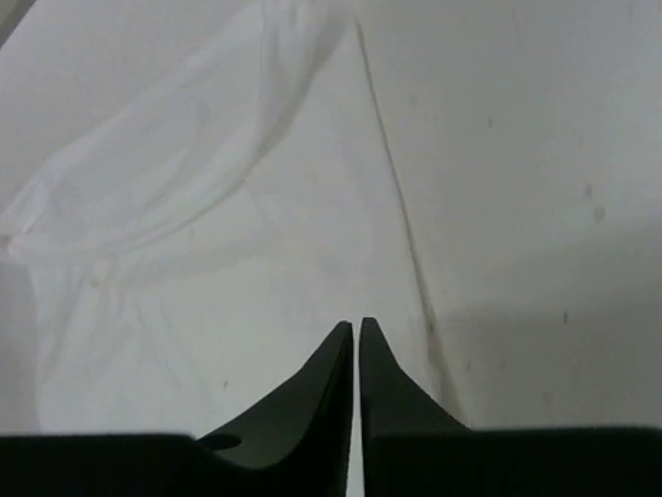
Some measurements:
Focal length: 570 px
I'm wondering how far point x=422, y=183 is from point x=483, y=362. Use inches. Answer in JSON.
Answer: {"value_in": 2.8}
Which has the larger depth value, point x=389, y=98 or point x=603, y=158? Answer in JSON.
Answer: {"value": "point x=389, y=98"}
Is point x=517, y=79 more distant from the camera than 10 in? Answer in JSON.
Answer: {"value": false}
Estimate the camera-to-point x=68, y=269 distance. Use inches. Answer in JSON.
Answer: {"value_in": 15.5}
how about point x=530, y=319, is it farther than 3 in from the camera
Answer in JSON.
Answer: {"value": true}
